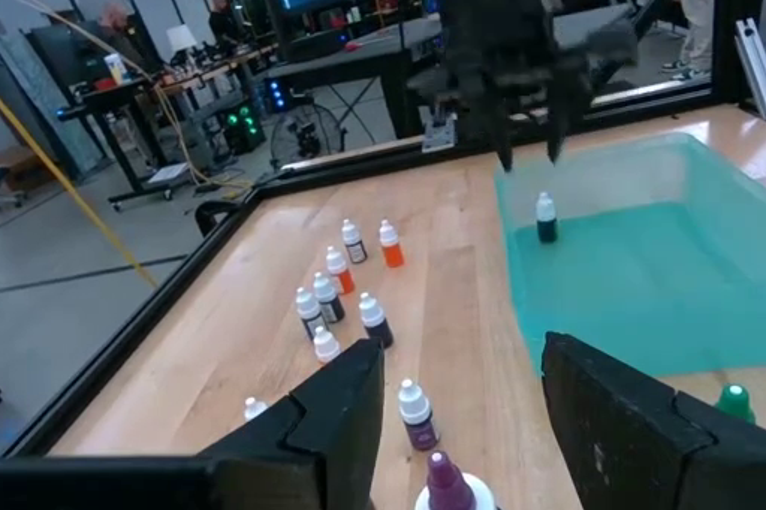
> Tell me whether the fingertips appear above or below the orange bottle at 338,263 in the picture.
Below
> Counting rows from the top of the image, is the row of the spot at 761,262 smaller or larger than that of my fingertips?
Smaller
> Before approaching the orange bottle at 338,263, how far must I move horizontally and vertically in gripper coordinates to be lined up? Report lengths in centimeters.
Left 8.7 centimeters, down 11.2 centimeters
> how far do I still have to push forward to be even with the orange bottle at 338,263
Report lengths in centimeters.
Around 36.0 centimeters
